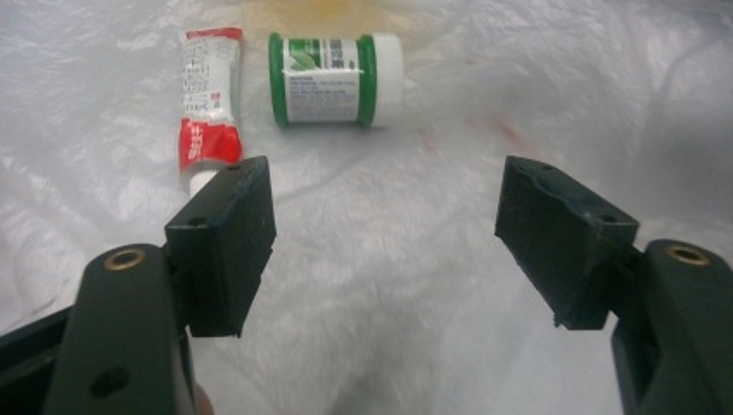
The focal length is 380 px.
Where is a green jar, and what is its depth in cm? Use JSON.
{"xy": [337, 76], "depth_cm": 15.2}
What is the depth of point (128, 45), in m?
0.19
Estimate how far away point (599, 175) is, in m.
0.18
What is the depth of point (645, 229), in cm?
16.3
